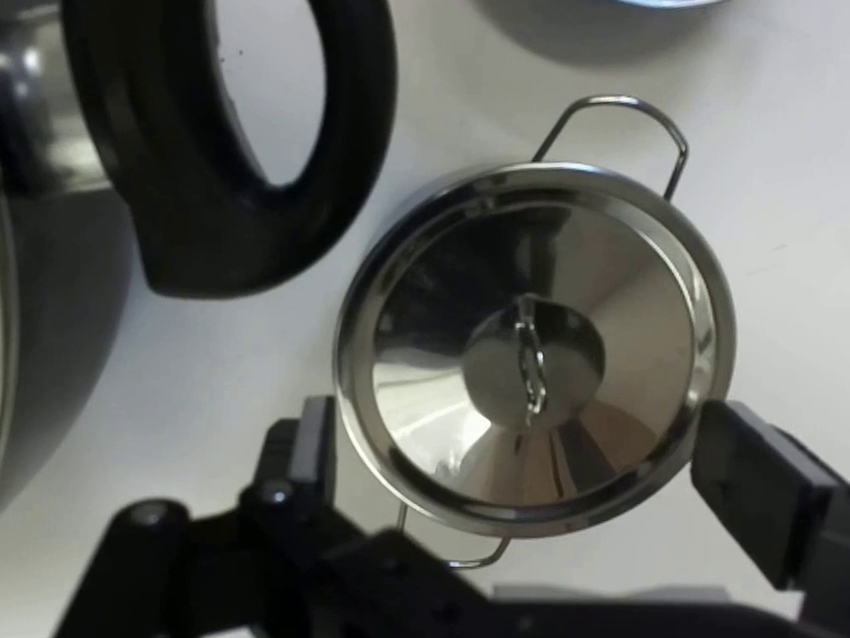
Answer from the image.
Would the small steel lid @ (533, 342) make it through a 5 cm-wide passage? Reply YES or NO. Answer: NO
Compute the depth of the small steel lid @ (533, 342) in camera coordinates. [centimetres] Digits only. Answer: 17.9
